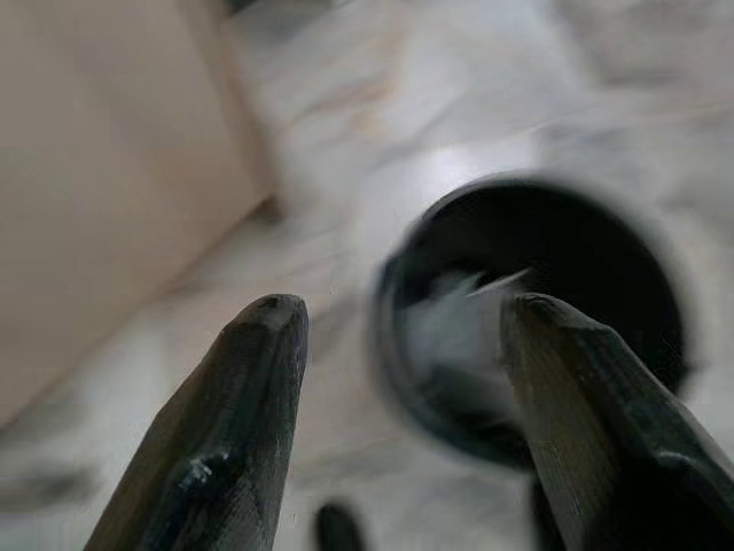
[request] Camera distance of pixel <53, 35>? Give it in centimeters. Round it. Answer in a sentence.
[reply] The z-distance from the camera to pixel <53, 35> is 30 cm.
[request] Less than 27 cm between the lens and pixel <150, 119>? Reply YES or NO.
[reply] NO
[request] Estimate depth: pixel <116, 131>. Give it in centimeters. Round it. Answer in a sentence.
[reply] Along the camera's viewing axis, pixel <116, 131> is 39 cm out.
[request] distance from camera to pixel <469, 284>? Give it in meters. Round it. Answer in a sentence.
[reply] Looking through the camera, pixel <469, 284> is about 0.63 m away.
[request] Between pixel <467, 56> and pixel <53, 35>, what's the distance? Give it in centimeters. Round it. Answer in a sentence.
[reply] Pixel <467, 56> and pixel <53, 35> are 73 cm apart.
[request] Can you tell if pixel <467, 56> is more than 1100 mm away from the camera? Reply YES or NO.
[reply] NO
